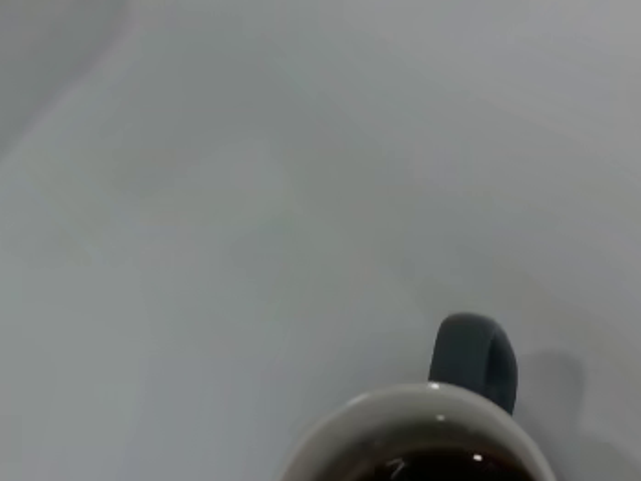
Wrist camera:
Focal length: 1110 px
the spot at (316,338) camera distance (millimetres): 412
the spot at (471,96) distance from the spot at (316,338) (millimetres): 120
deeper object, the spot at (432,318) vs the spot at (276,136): spot at (276,136)
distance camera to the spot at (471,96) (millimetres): 451
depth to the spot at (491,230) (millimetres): 418
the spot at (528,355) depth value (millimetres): 389
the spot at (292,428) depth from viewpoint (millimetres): 396
